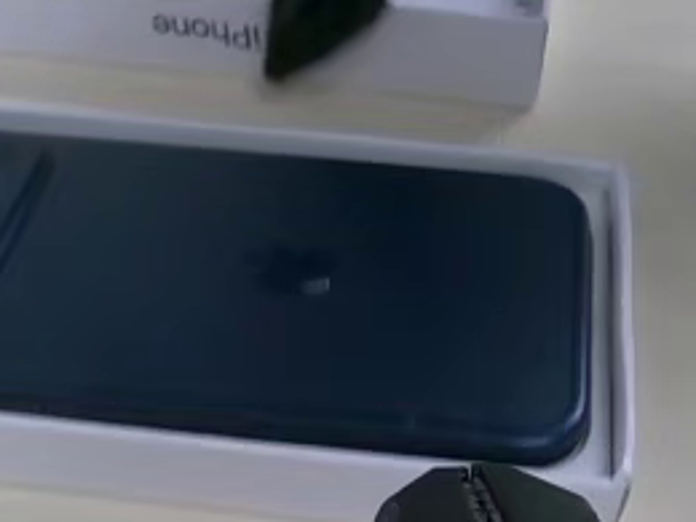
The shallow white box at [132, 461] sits seventeen centimetres from the camera.
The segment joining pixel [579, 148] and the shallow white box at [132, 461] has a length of fourteen centimetres.
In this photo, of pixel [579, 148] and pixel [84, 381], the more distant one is pixel [579, 148].
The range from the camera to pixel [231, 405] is seventeen centimetres.
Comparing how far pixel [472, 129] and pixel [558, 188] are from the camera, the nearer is pixel [558, 188].
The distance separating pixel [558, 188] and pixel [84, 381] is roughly ten centimetres.
